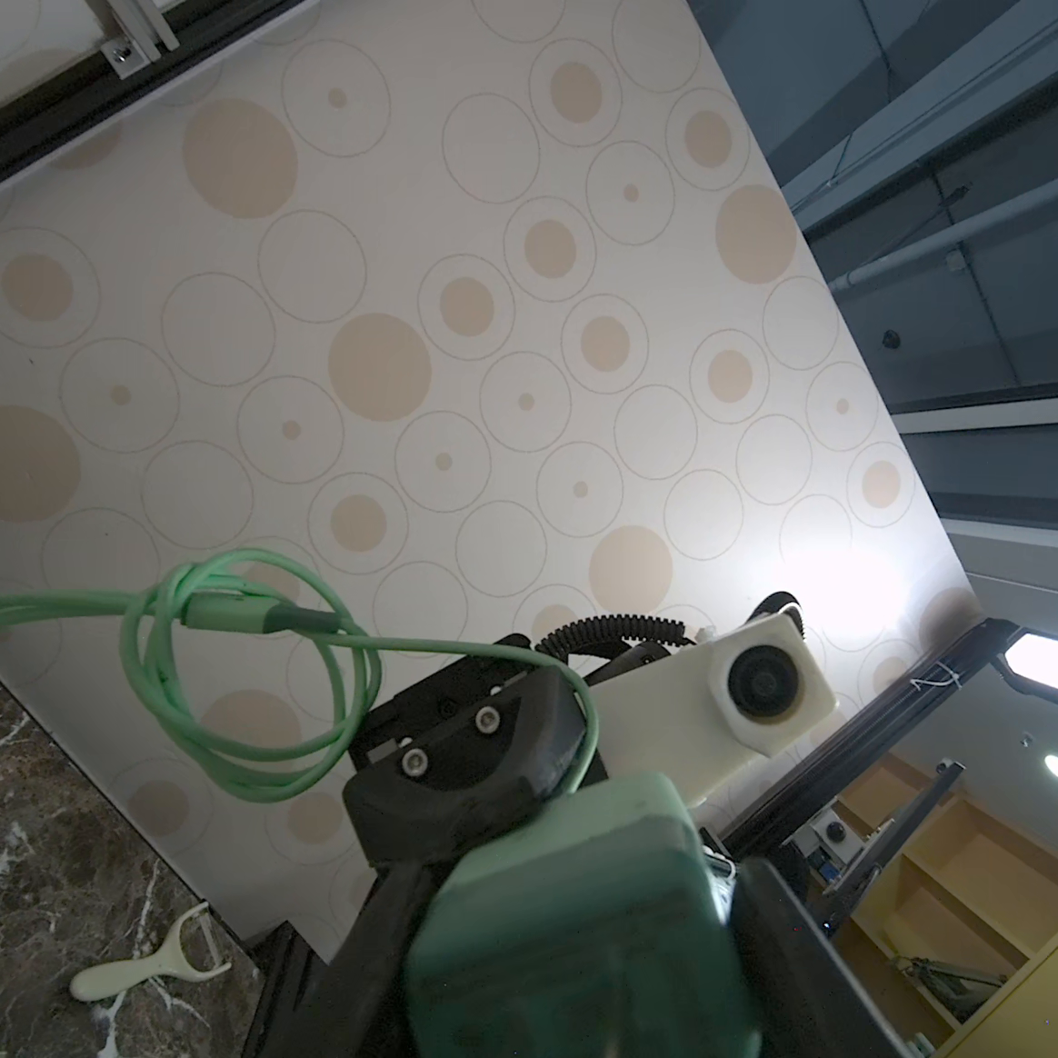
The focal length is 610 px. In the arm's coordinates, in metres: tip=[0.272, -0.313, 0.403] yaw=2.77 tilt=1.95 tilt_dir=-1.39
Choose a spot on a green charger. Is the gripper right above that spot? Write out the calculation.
Green charger: at (573, 963)
Where the gripper would land: (567, 899)
Offset right in the picture ~ 0.002 m
Offset up in the picture ~ -0.016 m
Picture right, in the arm's axes = (cos(yaw), sin(yaw)) = (cos(2.77), sin(2.77)) = (-0.932, 0.363)
Picture up, in the arm's axes = (-sin(yaw), cos(yaw)) = (-0.363, -0.932)
Move = offset right * picture right + offset up * picture up = 0.002 * (-0.932, 0.363) + (-0.016) * (-0.363, -0.932) = (0.004, 0.016) m
Goal = tip + move = (0.272, -0.313) + (0.004, 0.016) = (0.276, -0.297) m
Distance to move = sqrt(0.004**2 + 0.016**2) = 0.016 m
Lined up (within 0.02 m)? 0.016 < 0.02, so yes
